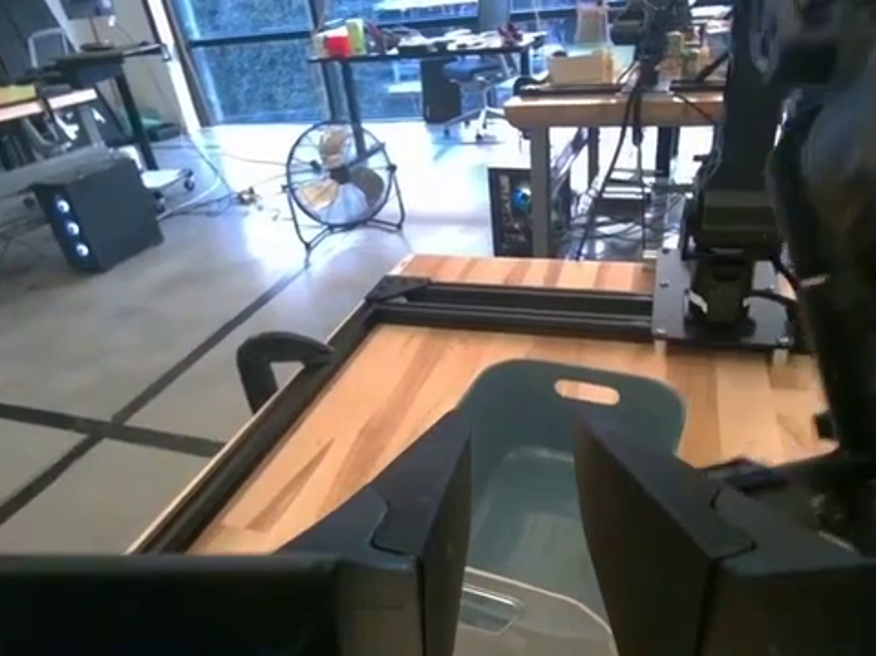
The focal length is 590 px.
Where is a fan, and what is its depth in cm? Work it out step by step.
Position in the image: (341, 170)
Edge pixels: (288, 192), (393, 168)
Apparent span = sqrt((393 - 288)^2 + (192 - 168)^2) = 108 px
Physical span: about 62.4 cm
Depth = focal length * physical span / apparent span = 590 * 62.4 / 108 = 340.9 cm
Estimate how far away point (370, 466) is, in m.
0.474
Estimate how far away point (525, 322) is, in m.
0.622
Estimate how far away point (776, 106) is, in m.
0.442
